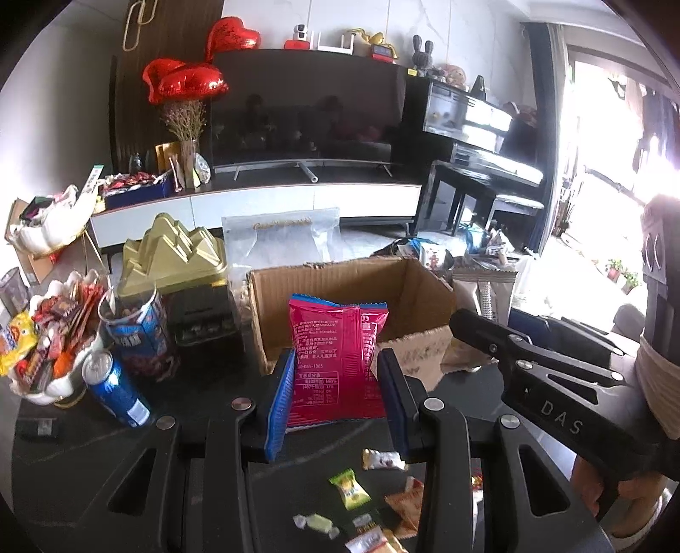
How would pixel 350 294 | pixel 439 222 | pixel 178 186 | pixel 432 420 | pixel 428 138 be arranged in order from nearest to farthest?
pixel 432 420 < pixel 350 294 < pixel 178 186 < pixel 428 138 < pixel 439 222

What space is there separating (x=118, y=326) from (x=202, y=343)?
12.4 centimetres

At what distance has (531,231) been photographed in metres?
1.741

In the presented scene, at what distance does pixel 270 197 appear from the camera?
1.226 meters

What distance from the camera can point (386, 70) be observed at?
1.164 metres

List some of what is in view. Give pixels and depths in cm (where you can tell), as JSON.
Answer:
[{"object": "pink snack bag", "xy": [336, 349], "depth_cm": 12.1}, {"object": "blue can", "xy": [115, 387]}, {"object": "snack tub", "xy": [140, 323], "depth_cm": 25.2}, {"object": "gold box", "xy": [179, 255], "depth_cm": 35.4}, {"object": "open cardboard box", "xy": [417, 297], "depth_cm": 37.2}]

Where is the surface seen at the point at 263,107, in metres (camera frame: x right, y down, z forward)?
(-0.407, -1.012, 1.158)

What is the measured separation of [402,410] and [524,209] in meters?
2.125

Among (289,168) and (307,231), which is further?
(289,168)

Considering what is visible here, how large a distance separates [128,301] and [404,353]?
1.319ft

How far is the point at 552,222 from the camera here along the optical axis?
5.137ft

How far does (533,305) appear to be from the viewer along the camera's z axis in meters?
0.401

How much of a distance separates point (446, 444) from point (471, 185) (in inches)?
76.11

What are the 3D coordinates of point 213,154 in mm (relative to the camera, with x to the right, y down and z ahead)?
(-704, -768, 1231)

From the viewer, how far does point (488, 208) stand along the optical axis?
147.1 cm

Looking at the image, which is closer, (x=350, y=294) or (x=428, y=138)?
(x=350, y=294)

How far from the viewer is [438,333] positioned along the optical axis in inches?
9.67

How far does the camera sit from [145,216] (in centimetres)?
102.6
